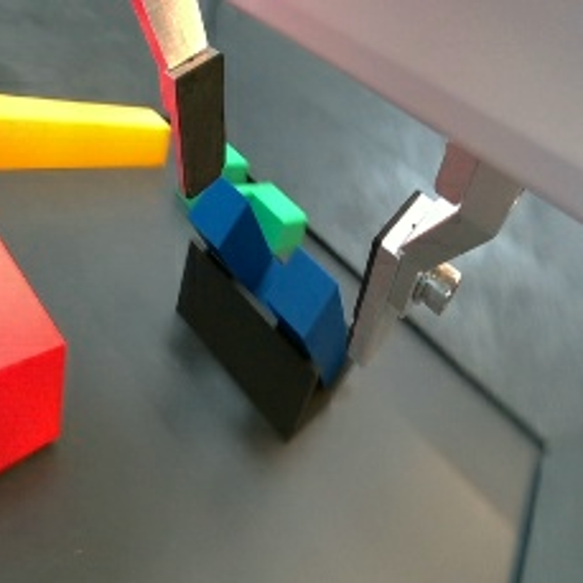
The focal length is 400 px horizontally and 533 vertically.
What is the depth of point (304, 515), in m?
0.235
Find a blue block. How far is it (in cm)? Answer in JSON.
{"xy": [225, 217], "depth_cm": 24.8}
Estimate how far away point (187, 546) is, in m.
0.199
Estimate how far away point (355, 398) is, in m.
0.323
